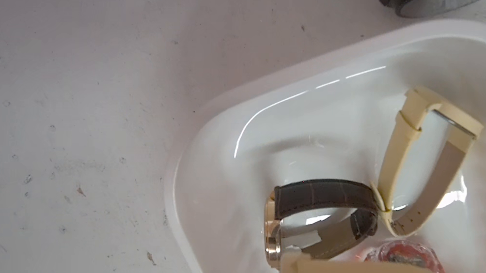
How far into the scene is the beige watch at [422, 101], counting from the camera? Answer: 15.5 centimetres.
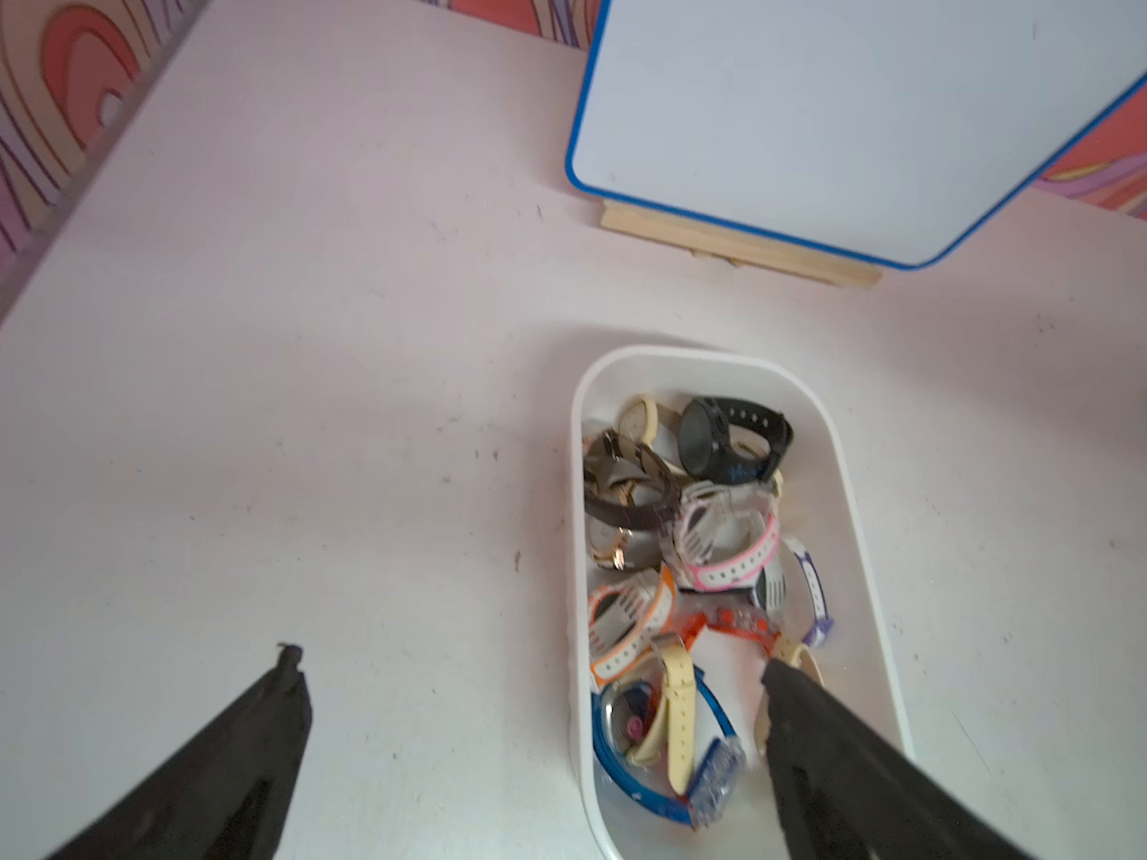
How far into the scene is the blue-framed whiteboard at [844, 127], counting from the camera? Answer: 30.3 centimetres.
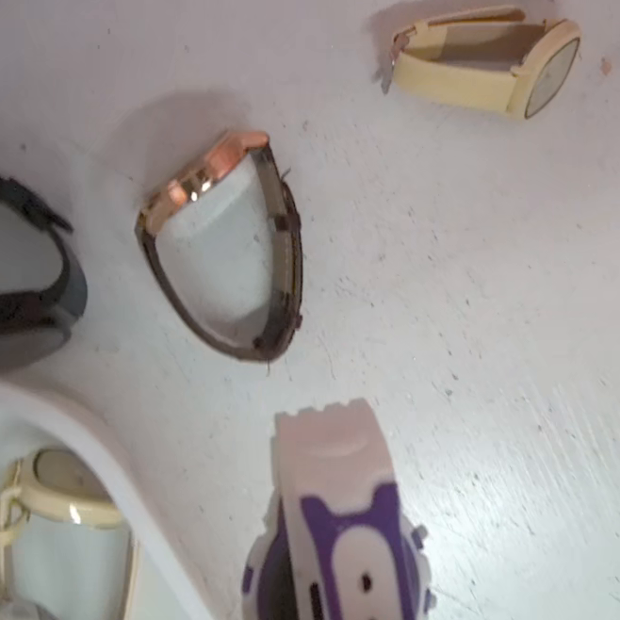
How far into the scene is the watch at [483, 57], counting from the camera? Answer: 24.2 centimetres.
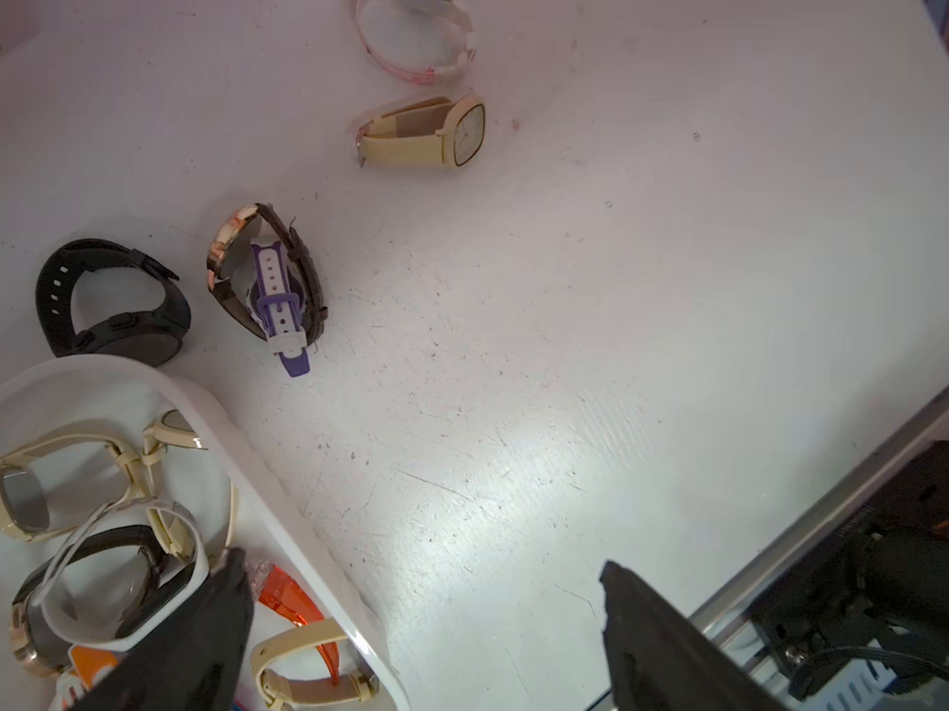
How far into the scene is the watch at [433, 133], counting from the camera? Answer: 23.8 centimetres.
